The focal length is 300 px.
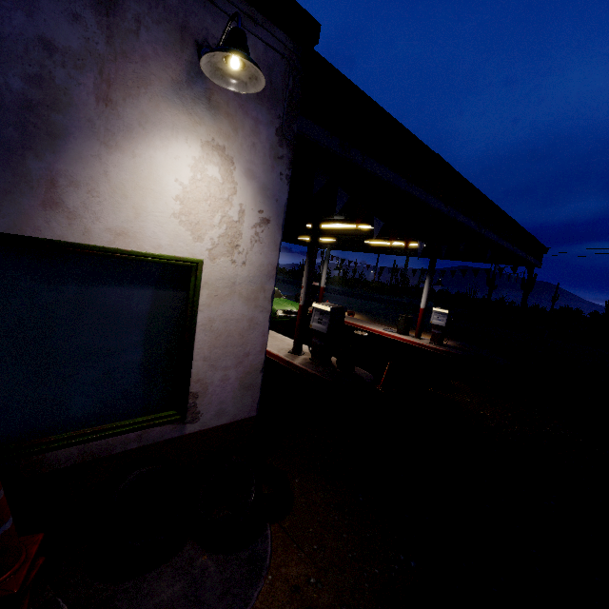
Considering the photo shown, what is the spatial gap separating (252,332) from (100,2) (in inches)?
110

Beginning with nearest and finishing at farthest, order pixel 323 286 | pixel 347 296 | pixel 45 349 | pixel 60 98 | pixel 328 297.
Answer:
pixel 60 98 < pixel 45 349 < pixel 323 286 < pixel 328 297 < pixel 347 296

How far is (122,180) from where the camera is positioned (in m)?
2.29

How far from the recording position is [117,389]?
2.60 metres

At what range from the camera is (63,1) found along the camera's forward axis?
6.25 ft

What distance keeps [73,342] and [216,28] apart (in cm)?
279

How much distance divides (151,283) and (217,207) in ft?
2.95

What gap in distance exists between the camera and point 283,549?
287 centimetres

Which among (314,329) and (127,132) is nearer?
(127,132)

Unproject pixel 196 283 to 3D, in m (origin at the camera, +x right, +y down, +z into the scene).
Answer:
(-1.00, -0.20, 2.81)

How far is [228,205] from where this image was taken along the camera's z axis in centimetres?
290

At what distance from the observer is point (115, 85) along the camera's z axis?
7.08 ft

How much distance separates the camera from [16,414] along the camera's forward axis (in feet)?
7.16

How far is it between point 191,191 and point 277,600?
3.42 m

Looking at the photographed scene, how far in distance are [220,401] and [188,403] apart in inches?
13.6

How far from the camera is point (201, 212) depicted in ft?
8.98

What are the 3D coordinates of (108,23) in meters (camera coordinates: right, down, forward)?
(-1.33, -1.91, 2.07)

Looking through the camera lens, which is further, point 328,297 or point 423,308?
point 328,297

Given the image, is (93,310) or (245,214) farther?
(245,214)

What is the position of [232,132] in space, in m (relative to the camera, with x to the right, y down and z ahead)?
(-0.66, -1.57, 2.79)

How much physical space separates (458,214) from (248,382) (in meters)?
5.49

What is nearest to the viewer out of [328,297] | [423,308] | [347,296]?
[423,308]

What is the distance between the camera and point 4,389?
2111 mm
